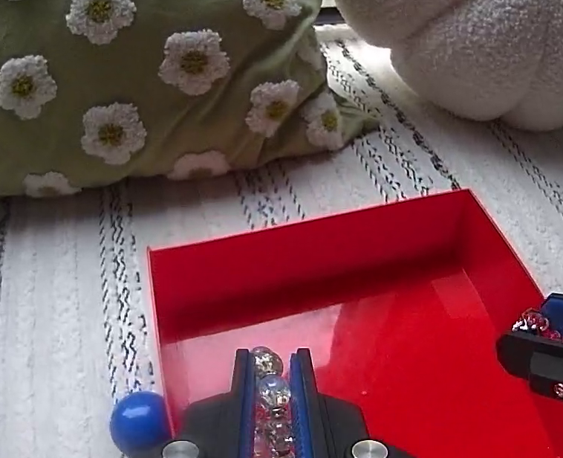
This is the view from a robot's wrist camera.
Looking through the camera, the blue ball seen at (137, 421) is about 18.4 centimetres away.
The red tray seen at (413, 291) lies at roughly 28.6 centimetres from the camera.
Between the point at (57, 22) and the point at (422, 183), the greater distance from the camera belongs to the point at (422, 183).
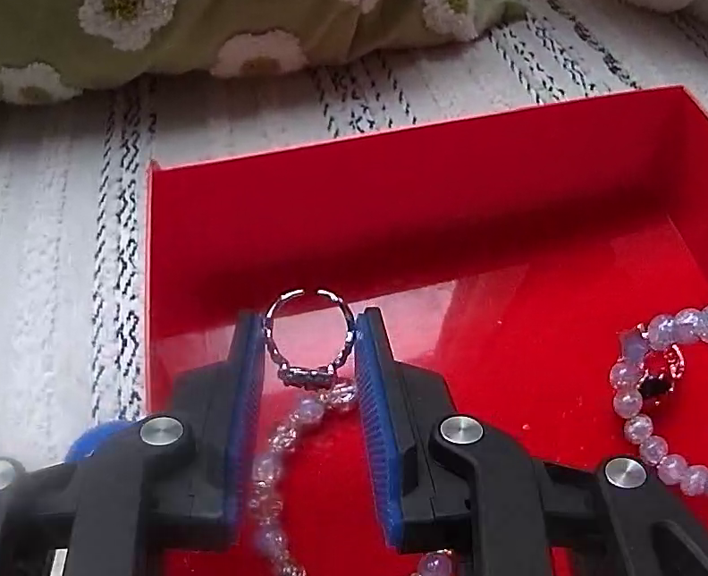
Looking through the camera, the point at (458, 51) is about 27.3 centimetres away.
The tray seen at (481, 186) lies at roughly 19.1 centimetres from the camera.
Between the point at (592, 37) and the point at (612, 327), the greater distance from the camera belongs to the point at (592, 37).
